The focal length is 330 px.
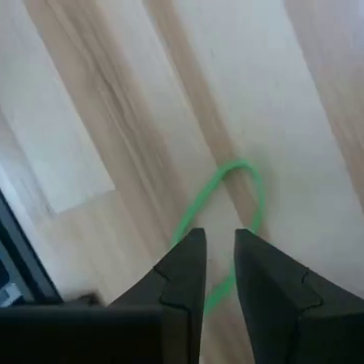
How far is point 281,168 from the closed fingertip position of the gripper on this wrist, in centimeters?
3.7

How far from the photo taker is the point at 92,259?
15.2 cm

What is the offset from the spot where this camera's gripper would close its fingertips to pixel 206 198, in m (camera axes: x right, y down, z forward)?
(-0.003, -0.013, 0.024)

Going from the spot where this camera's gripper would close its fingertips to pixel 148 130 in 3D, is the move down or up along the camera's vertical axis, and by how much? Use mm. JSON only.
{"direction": "up", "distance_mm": 40}

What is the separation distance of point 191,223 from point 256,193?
1.15 inches

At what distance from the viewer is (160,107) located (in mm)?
127

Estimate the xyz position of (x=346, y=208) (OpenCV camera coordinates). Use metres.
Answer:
(0.061, 0.010, 0.121)

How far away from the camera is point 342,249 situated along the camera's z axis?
0.412 ft

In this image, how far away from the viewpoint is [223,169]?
0.419 ft

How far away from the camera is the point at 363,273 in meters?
0.126

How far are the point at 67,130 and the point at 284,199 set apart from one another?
9.3cm

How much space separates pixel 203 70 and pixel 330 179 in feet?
0.202

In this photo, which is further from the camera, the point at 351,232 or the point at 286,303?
the point at 351,232

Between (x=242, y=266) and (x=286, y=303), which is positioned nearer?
(x=286, y=303)

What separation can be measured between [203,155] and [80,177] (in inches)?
2.14

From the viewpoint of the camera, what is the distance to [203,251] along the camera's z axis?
8.6cm

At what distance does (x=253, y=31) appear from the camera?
0.372 ft

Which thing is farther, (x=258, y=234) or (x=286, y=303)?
(x=258, y=234)

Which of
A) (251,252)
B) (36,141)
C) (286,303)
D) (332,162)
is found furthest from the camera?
(36,141)

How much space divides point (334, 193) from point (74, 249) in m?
0.114

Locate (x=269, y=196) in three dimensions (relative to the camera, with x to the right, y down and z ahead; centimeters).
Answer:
(3.4, 0.6, 12.7)

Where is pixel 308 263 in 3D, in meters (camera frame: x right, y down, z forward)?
(0.051, 0.033, 0.130)

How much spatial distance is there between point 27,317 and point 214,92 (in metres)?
0.102

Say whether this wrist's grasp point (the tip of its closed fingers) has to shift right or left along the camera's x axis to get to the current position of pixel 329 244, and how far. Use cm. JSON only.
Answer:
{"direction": "right", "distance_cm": 4.4}

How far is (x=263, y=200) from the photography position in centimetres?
12.8

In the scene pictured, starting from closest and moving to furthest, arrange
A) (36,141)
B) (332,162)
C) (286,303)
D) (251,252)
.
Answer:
(286,303) < (251,252) < (332,162) < (36,141)

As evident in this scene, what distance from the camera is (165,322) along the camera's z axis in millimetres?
35
